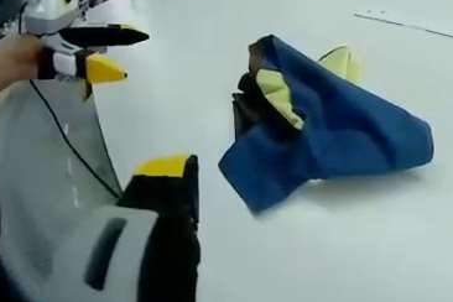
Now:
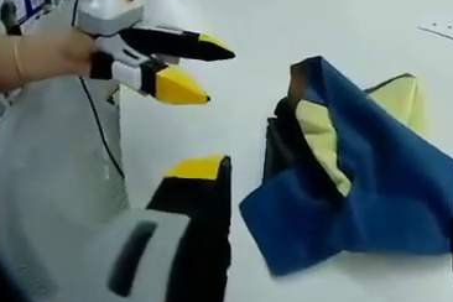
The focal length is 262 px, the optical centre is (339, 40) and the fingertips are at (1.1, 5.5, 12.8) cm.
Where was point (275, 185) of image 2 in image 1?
[246, 140]
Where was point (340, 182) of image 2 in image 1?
[296, 122]
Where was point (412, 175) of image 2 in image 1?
[353, 112]
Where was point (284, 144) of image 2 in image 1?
[249, 109]
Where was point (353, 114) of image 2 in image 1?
[302, 74]
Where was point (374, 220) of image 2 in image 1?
[328, 150]
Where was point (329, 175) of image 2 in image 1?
[287, 118]
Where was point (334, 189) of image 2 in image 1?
[292, 129]
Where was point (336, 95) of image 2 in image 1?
[287, 62]
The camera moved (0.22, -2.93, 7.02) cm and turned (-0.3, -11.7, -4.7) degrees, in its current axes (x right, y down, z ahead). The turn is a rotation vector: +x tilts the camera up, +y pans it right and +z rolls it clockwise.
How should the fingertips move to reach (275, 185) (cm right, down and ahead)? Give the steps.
Same point in image 1: (246, 140)
Lens distortion: too large to triangulate
Depth by eye ≈ 21.1 cm
Right of the camera ≈ -5.9 cm
Down from the camera ≈ 13.4 cm
Offset = (right, down, depth) - fingertips = (-5.9, 13.4, 21.1) - (1.1, 5.5, 12.8) = (-7.0, 7.9, 8.3) cm
Between the fingers? no
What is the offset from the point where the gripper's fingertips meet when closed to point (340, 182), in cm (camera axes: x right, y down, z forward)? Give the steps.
Same point in image 1: (296, 122)
Lens distortion: too large to triangulate
Depth by eye ≈ 17.1 cm
Right of the camera ≈ 0.1 cm
Down from the camera ≈ 10.4 cm
Offset = (right, down, depth) - fingertips = (0.1, 10.4, 17.1) - (1.1, 5.5, 12.8) = (-1.0, 4.9, 4.3) cm
Between the fingers? no
